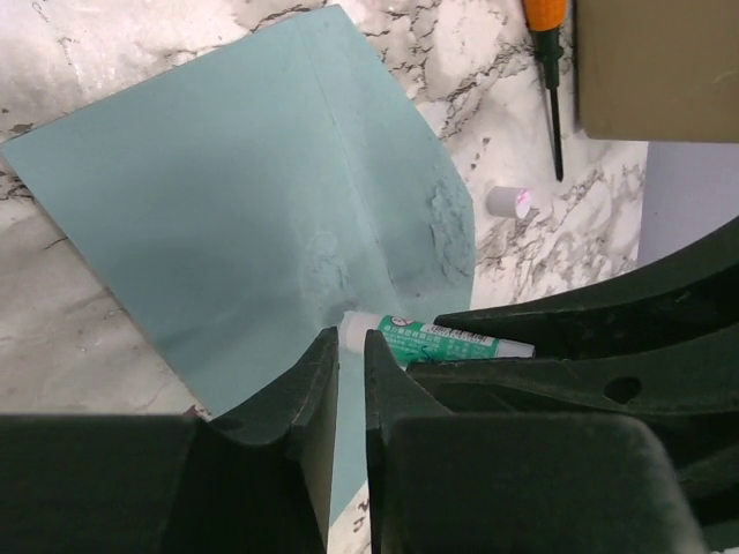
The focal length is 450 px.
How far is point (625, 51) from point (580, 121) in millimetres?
64

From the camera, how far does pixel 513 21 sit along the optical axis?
0.282 meters

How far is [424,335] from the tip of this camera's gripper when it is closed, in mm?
39

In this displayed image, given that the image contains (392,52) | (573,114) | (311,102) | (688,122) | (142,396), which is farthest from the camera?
(573,114)

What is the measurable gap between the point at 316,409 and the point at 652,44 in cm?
35.1

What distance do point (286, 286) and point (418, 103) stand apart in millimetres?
119

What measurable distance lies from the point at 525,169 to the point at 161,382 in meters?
0.279

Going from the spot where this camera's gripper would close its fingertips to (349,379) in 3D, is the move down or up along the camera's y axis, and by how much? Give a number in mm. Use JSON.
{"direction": "down", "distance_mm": 30}

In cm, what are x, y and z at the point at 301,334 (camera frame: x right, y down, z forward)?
(-3.2, 2.3, 20.3)

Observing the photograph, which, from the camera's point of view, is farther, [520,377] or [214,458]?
[520,377]

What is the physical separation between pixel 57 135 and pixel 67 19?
0.104ft

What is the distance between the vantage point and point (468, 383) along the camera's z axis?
0.155 m

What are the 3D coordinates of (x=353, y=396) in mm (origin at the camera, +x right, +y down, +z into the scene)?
(-10, 59, 235)

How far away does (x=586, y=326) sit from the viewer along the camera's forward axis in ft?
0.516

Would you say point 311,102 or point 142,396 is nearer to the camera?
point 142,396

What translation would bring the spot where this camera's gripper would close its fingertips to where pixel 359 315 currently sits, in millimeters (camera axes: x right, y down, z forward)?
(1, -5, 45)

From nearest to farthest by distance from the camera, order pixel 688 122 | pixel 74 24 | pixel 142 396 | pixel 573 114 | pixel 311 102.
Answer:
pixel 74 24 < pixel 142 396 < pixel 311 102 < pixel 688 122 < pixel 573 114

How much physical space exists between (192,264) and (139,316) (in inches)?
0.97

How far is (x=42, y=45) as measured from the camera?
0.394ft

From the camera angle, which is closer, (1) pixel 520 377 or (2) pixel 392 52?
(1) pixel 520 377

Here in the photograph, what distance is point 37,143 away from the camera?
123 mm

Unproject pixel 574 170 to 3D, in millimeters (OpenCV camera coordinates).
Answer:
(177, -99, 397)

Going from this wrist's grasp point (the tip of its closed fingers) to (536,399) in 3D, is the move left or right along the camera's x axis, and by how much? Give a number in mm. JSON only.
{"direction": "right", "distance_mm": 57}

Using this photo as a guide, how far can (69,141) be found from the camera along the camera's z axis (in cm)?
12.8

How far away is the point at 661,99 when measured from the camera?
318 mm

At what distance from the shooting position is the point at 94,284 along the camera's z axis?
14.0 cm

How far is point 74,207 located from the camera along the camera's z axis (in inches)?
5.19
